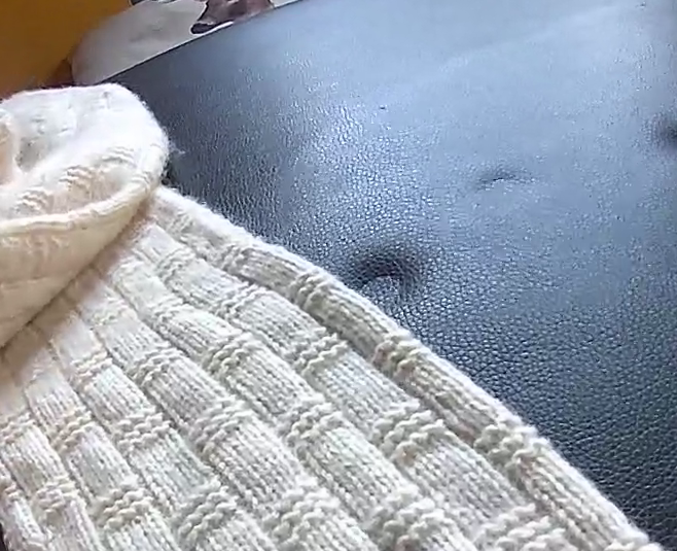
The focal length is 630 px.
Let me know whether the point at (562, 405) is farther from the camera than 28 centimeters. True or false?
False
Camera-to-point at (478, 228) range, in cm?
20.8
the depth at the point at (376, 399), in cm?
15.6
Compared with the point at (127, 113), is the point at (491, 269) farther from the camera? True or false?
False
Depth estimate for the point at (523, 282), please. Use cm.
18.5
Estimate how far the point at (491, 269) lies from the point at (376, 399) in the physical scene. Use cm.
6.2
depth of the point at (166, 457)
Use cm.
15.9
